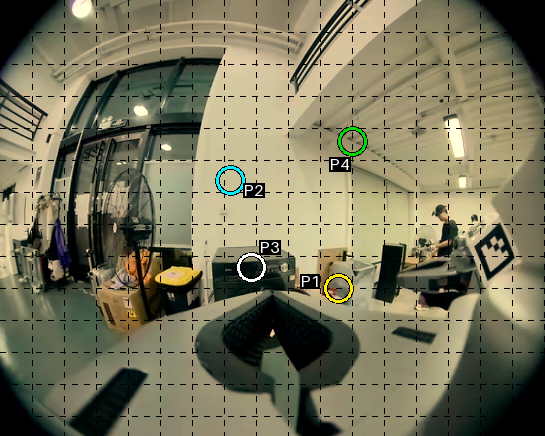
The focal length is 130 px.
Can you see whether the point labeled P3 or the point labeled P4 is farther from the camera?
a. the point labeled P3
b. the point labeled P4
b. the point labeled P4

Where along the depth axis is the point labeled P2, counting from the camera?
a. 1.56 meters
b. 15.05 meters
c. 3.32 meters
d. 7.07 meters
a. 1.56 meters

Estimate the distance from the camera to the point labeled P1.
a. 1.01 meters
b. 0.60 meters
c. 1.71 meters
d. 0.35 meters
c. 1.71 meters

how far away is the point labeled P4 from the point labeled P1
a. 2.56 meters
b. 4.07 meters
a. 2.56 meters

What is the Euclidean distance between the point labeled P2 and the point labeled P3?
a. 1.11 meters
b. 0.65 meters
a. 1.11 meters

